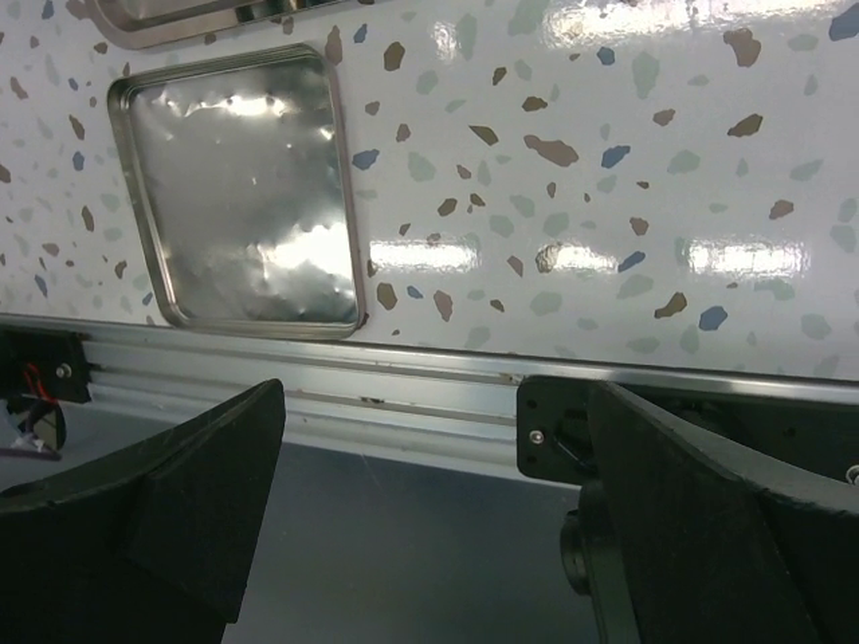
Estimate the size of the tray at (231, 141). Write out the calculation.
Physical size ≈ 19.1 cm
Opposite edges: (215, 60), (263, 335)
Size in the image = √((263 - 215)² + (335 - 60)²) = 279 px
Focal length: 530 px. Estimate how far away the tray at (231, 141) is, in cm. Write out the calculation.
Distance from the camera = focal length · physical size / size in the image = 530 · 19.1 / 279 = 36.3 cm
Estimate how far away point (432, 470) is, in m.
0.386
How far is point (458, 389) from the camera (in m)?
0.359
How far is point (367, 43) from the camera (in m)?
0.305
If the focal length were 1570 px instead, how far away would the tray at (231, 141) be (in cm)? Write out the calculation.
Distance from the camera = focal length · physical size / size in the image = 1570 · 19.1 / 279 = 107.5 cm
